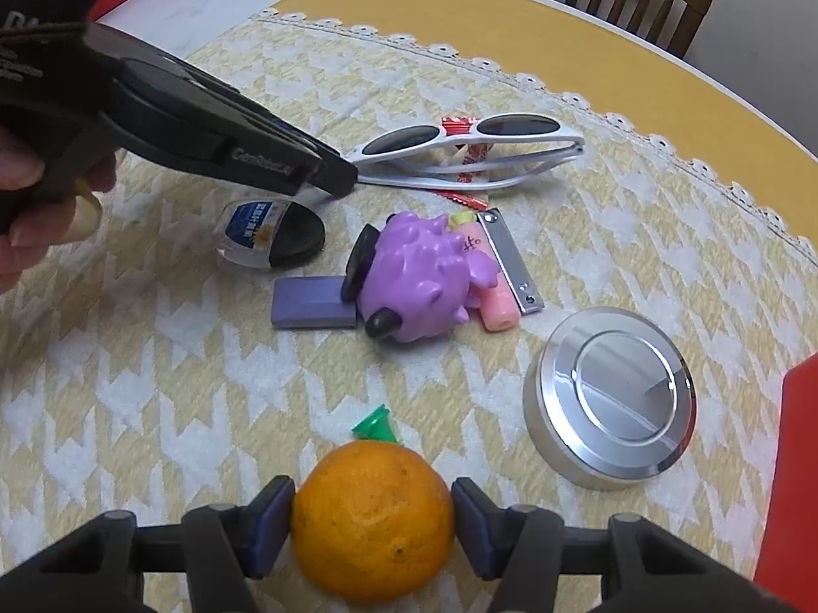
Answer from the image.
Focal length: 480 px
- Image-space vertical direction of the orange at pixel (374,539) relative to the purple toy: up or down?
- Down
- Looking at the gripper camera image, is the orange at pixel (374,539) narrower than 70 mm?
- Yep
